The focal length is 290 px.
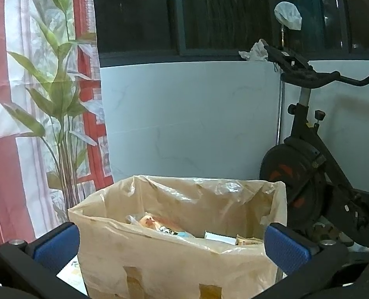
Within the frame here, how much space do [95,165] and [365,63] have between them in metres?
1.353

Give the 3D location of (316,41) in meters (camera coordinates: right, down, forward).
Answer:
(0.861, -0.703, 1.655)

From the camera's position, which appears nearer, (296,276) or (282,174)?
(296,276)

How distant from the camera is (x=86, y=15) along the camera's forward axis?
88.0 cm

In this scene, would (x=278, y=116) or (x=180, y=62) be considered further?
(x=278, y=116)

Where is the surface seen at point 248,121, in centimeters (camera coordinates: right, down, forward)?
(38.1, -16.3, 169.3)

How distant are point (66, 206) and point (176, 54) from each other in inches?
40.80

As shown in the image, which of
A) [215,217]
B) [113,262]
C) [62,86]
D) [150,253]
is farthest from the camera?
[62,86]

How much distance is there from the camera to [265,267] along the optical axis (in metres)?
0.292

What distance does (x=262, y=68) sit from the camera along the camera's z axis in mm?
1700

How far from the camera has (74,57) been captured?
85.3cm

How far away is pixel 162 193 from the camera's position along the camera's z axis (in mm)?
557

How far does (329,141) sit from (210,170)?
712 mm

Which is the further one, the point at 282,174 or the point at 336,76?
the point at 282,174

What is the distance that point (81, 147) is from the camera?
0.912 m

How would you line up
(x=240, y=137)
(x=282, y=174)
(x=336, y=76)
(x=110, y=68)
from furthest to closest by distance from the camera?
(x=240, y=137), (x=282, y=174), (x=110, y=68), (x=336, y=76)

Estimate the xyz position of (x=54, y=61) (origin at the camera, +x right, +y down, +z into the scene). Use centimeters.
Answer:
(-38.5, -26.4, 77.7)

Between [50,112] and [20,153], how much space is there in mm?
159

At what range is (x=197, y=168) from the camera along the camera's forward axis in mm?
1571

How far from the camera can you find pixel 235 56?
168.4 centimetres

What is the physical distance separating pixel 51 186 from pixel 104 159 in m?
0.260

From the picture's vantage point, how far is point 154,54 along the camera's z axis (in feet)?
4.879

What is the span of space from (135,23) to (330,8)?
3.951ft
